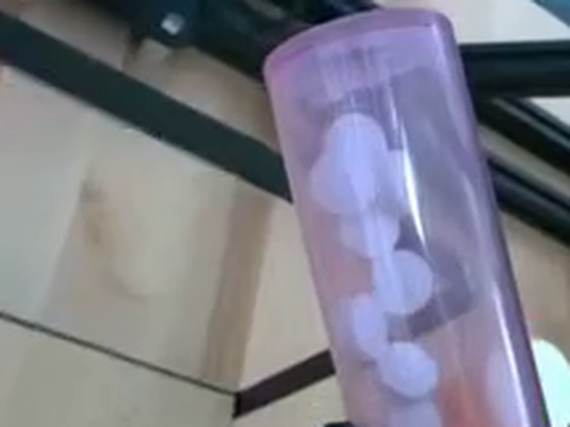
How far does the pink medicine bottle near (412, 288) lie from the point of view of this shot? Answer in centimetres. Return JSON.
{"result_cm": 9.1}

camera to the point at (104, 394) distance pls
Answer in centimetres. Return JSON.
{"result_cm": 29.1}

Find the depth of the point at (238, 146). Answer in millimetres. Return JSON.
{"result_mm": 423}

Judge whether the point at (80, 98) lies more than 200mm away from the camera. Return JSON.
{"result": true}

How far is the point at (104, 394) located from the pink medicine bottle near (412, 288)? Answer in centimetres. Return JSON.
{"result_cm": 22.0}

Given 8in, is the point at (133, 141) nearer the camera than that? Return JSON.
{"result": false}

